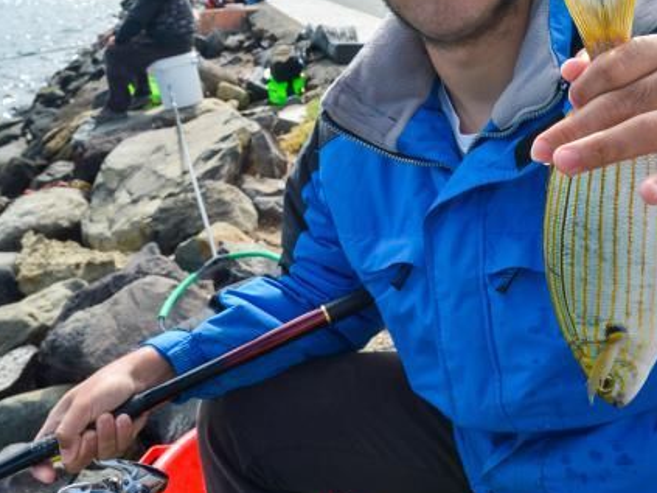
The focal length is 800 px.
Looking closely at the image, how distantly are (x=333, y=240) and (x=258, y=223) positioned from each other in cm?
351

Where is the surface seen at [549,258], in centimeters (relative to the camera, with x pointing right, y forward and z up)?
(36, 126, -2)

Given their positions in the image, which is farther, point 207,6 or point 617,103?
point 207,6

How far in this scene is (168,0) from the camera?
10.2 metres

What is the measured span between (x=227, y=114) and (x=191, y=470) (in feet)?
19.3

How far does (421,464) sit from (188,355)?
0.73 m

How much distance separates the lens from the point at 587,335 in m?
1.29

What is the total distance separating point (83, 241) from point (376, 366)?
558cm

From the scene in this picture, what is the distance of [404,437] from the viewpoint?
216 cm

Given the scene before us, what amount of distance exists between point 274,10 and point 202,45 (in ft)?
6.59

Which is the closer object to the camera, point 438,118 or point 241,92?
point 438,118

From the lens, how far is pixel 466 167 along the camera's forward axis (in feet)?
5.88

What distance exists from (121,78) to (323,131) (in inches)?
353

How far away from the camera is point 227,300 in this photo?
242cm

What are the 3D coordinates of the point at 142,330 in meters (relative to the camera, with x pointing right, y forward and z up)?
(-0.90, 4.07, -0.40)

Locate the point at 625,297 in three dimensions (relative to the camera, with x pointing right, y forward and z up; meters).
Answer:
(0.46, 1.20, -0.08)

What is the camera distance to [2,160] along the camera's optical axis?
12.4 m

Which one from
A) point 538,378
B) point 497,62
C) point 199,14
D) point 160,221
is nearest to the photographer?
point 538,378

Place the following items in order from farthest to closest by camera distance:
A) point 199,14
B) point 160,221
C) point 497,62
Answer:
point 199,14
point 160,221
point 497,62

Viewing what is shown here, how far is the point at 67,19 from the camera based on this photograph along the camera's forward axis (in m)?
43.8

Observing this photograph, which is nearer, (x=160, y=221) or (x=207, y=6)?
(x=160, y=221)

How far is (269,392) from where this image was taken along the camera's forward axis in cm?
228

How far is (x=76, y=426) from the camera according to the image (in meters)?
2.25
